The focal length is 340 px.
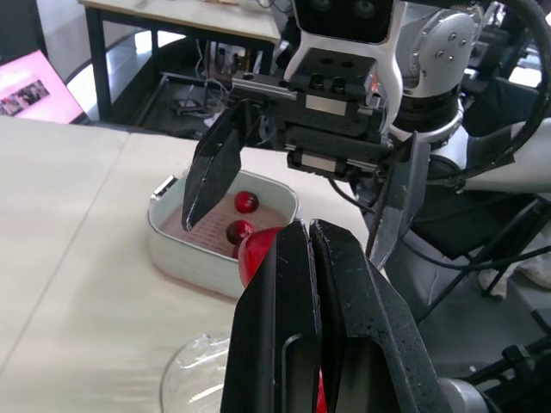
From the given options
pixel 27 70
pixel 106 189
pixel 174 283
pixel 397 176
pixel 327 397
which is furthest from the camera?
pixel 27 70

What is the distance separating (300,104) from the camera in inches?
5.99

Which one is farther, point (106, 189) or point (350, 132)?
point (106, 189)

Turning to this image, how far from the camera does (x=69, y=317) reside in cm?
31.9

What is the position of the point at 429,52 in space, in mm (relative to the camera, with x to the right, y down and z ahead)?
(99, -99, 217)

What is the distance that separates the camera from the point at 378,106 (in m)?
0.15

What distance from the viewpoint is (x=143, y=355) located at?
0.30 metres

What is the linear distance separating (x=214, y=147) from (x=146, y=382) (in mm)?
240

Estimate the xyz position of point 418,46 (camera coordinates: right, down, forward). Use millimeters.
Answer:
(91, -102, 215)

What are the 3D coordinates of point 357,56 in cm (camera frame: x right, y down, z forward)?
(3.6, -6.7, 15.1)

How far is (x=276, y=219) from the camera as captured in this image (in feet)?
1.43

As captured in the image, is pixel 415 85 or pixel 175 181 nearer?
pixel 415 85

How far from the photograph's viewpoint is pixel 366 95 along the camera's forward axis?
0.14m

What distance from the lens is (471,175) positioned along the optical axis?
254 mm

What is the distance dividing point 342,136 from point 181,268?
0.25 m

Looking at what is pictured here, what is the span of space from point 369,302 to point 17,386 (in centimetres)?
32.9

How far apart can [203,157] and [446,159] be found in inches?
9.36

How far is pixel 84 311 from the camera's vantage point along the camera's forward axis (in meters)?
0.33

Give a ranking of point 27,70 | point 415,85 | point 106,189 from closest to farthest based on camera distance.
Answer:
point 415,85 → point 106,189 → point 27,70

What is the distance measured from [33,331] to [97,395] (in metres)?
0.09

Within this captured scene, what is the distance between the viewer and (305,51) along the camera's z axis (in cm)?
15.6

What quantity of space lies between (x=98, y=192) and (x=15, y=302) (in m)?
0.18

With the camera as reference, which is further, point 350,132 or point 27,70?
point 27,70
